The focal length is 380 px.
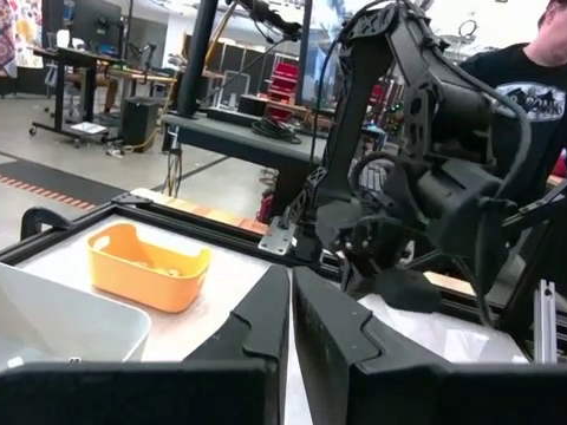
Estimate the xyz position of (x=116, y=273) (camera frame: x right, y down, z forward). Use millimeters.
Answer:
(-204, 74, 452)

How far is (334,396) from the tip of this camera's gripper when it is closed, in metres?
0.044

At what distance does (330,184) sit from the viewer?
62.1 cm

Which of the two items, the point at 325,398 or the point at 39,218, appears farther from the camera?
the point at 39,218

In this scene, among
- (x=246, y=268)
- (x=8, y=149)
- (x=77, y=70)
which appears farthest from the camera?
(x=77, y=70)

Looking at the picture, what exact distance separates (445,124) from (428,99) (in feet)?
0.095

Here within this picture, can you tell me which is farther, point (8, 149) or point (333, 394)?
point (8, 149)

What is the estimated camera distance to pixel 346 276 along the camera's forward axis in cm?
47.0

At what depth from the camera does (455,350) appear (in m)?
0.559

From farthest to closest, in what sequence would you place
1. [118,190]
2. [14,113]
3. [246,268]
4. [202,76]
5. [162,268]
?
[14,113], [118,190], [202,76], [246,268], [162,268]

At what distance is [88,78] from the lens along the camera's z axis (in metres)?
3.972

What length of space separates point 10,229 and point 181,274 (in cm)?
213.5

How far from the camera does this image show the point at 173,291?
44.8 cm

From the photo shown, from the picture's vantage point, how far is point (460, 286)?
0.747 m

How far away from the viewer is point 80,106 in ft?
14.080

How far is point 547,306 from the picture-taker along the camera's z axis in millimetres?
599

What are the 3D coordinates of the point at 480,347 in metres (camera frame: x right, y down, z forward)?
(0.290, 0.201, 0.583)

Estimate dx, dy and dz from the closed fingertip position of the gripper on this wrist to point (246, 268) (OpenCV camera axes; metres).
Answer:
(-0.064, 0.072, 0.514)

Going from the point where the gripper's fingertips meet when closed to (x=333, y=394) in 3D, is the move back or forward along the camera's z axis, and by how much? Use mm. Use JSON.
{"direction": "back", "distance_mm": 40}

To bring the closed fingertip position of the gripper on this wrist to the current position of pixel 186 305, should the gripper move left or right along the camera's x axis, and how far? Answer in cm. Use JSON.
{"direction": "left", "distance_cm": 12.5}

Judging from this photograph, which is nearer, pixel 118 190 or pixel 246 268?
pixel 246 268

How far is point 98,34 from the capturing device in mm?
3746

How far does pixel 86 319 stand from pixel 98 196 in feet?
9.240

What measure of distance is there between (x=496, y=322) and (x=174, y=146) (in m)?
0.895

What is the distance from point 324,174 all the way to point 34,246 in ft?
1.438

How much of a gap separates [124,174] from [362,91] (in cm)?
329.2

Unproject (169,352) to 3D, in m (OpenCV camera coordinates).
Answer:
(-0.124, 0.152, 0.406)
